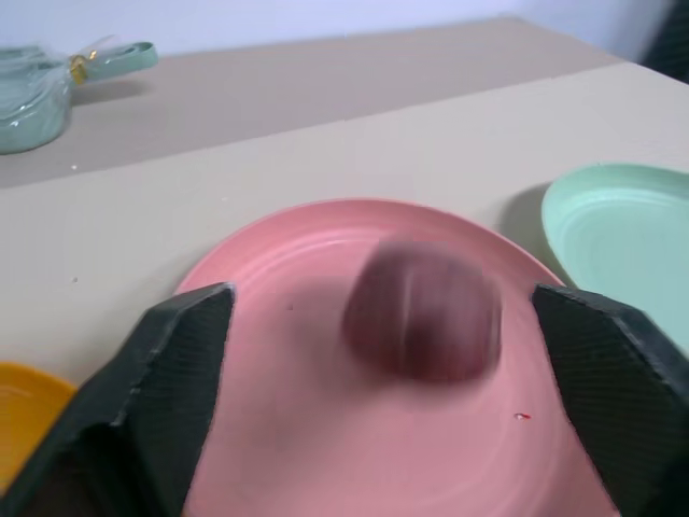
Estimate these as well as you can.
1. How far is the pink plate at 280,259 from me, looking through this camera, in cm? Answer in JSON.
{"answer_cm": 22.9}
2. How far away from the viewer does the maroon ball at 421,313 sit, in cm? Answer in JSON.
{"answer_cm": 15.8}
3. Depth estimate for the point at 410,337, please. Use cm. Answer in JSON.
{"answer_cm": 16.1}
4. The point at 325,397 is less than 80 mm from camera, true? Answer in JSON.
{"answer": false}
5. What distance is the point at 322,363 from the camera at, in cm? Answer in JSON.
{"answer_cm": 19.3}
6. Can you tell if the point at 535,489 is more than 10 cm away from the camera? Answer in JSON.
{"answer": true}
